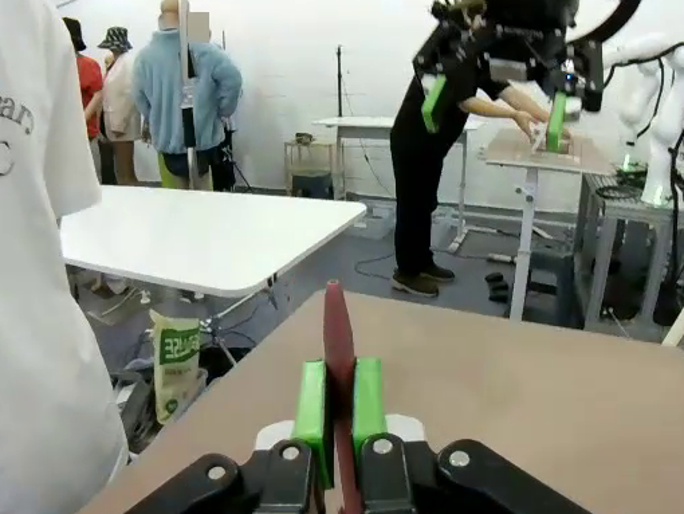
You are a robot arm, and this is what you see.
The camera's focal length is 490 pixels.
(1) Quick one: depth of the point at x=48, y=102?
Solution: around 0.44 m
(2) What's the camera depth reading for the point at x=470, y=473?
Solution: around 0.10 m
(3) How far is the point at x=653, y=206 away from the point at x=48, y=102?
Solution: around 2.22 m
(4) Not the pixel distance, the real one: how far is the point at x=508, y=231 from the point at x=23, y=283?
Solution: around 3.77 m
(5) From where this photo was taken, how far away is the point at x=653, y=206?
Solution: around 1.86 m
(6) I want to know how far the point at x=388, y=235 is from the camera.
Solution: around 3.71 m
